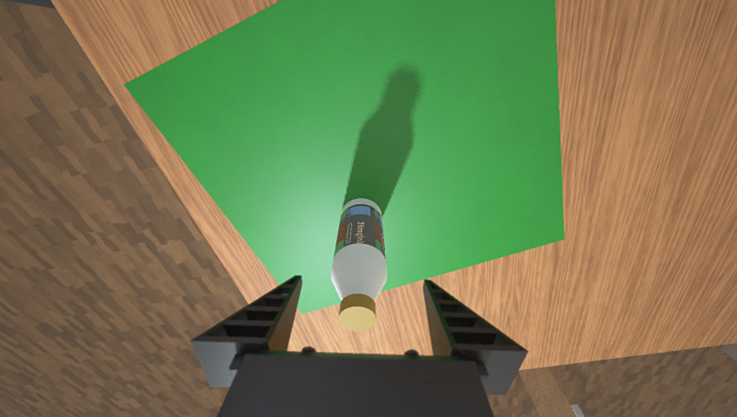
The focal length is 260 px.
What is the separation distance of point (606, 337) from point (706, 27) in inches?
18.78

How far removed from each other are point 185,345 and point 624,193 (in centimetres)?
234.6

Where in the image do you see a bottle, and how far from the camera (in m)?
(359, 263), 0.233 m

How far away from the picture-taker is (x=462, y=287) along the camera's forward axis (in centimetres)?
41.3

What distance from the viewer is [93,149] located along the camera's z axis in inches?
44.32

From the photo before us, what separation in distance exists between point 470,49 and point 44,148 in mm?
1716

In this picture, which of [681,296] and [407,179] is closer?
[407,179]

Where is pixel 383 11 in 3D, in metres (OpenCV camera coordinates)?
(0.014, -0.180, 0.240)

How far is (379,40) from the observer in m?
0.251

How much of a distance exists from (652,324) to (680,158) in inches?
12.80

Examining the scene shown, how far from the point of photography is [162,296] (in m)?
1.563

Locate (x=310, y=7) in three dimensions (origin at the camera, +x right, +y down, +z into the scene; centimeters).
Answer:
(-5.2, -18.2, 23.9)

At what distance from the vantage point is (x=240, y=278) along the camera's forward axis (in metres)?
0.402

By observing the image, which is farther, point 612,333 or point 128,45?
point 612,333

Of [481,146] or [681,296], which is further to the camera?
[681,296]

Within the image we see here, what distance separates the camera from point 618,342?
0.483 m

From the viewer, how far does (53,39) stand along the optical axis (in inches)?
36.63

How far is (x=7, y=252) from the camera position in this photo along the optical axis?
1.396 metres
